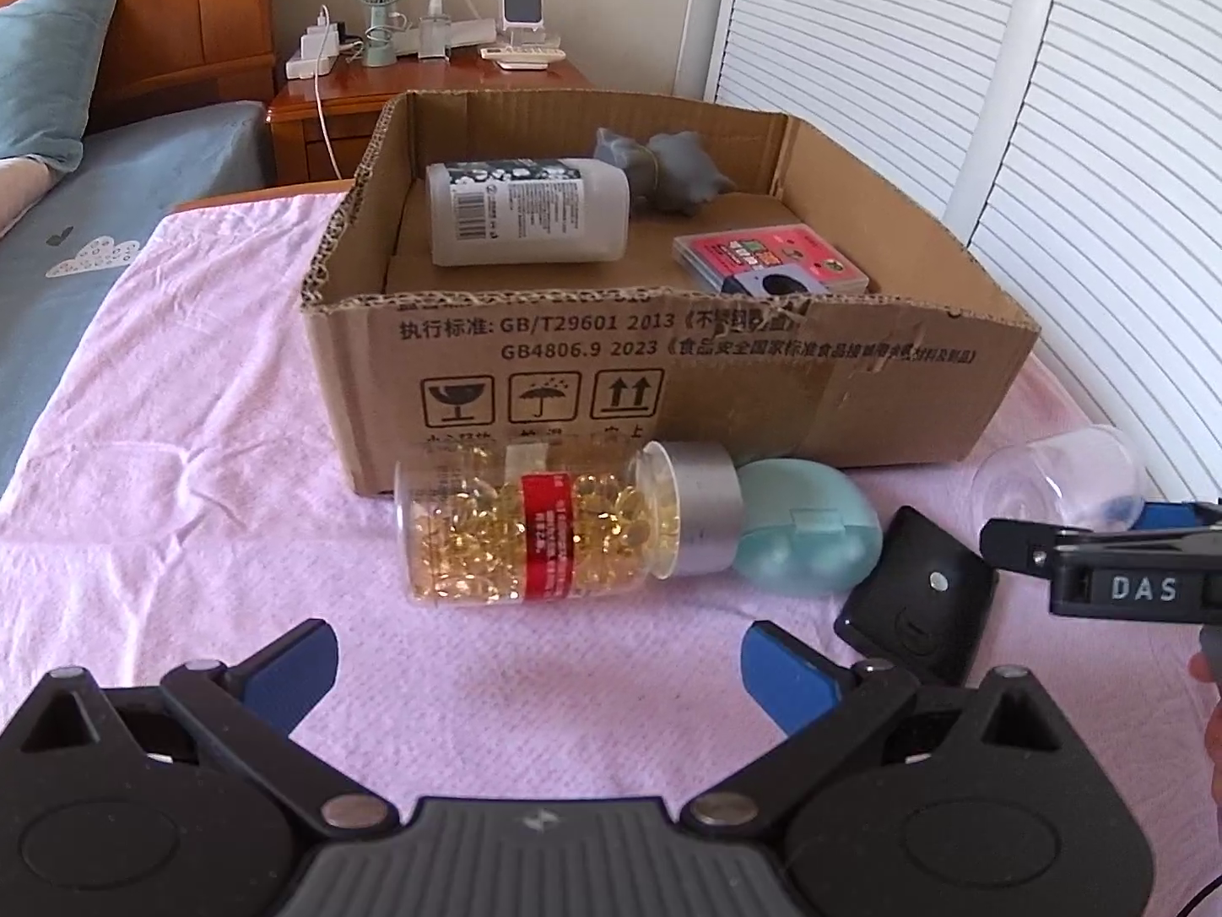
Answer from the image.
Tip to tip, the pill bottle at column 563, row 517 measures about 91 mm.
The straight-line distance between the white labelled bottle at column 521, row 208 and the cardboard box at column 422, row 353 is 111 mm.
